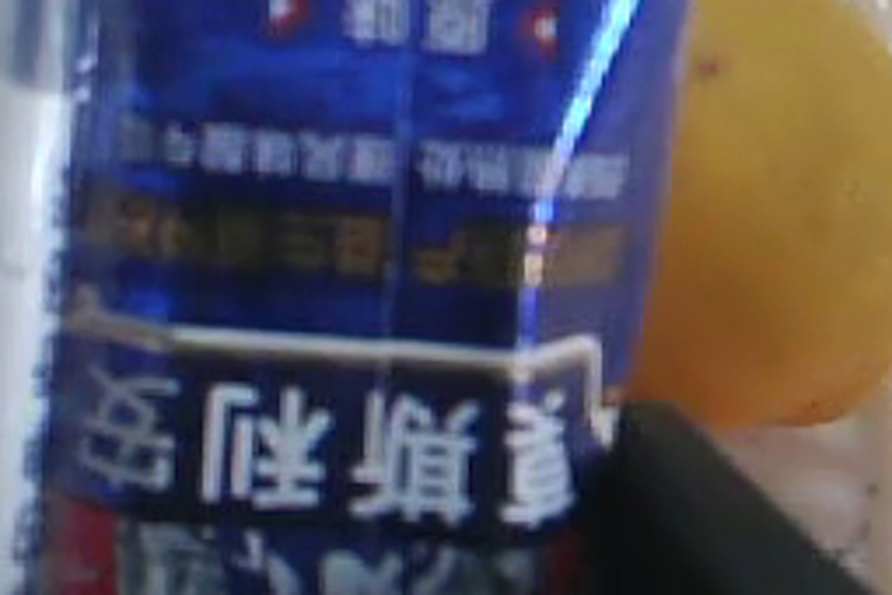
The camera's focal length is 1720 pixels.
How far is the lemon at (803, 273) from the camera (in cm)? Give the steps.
Actual span ≈ 5.1 cm
Endpoints: (779, 421), (848, 6)
Span in pixels = √((848 - 779)² + (421 - 6)²) = 421 px
Distance from the camera = focal length · actual span / span in pixels = 1720 · 5.1 / 421 = 20.8 cm
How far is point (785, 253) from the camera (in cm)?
19.8
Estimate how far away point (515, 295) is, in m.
0.097
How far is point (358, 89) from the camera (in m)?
0.097
